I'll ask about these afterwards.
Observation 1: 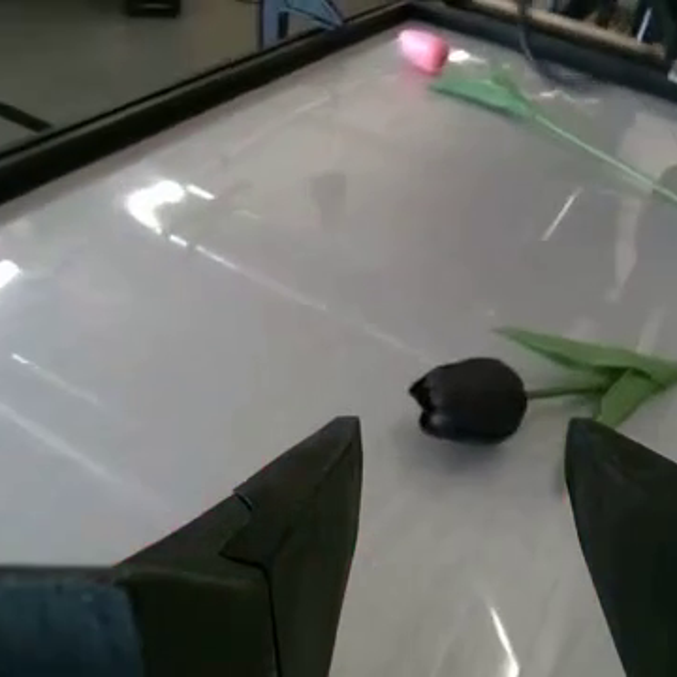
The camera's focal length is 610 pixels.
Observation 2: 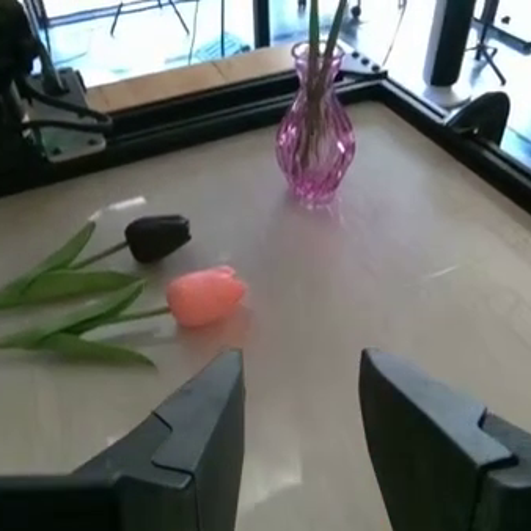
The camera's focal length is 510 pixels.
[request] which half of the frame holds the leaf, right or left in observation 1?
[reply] right
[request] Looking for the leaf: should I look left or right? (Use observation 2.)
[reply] left
